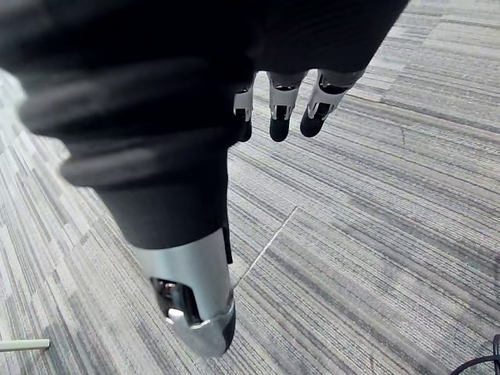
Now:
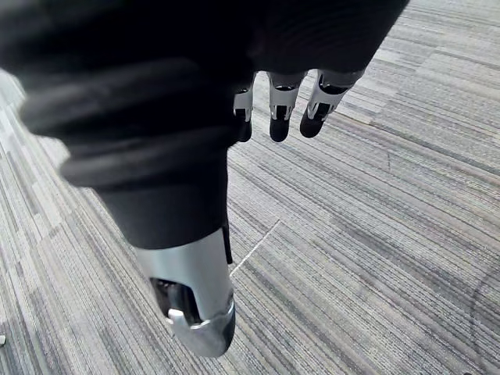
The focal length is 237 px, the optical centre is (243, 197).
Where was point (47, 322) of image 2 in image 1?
[86, 322]
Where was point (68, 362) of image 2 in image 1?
[109, 357]
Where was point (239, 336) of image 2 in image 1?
[268, 320]
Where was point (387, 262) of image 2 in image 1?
[411, 237]
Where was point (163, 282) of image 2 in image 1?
on the gripper
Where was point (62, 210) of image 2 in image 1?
[90, 218]
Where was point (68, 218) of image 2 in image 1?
[96, 224]
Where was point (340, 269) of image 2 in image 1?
[362, 248]
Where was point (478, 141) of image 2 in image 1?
[494, 106]
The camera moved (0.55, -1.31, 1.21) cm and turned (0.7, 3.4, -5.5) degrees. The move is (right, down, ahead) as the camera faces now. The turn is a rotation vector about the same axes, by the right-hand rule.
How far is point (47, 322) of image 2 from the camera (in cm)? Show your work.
In image 1: (86, 322)
Lens distortion: small
Corrected for the turn = (86, 322) rotated by (-0.7, -3.4, 5.5) degrees = (52, 314)
Disparity in y = 314 − 322 = -8 px, too small to triangulate
Depth by eye ≈ 53.0 cm
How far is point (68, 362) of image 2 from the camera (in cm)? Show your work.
In image 1: (109, 357)
Lens distortion: small
Corrected for the turn = (109, 357) rotated by (-0.7, -3.4, 5.5) degrees = (73, 353)
Disparity in y = 353 − 362 = -9 px, too small to triangulate
Depth by eye ≈ 47.4 cm
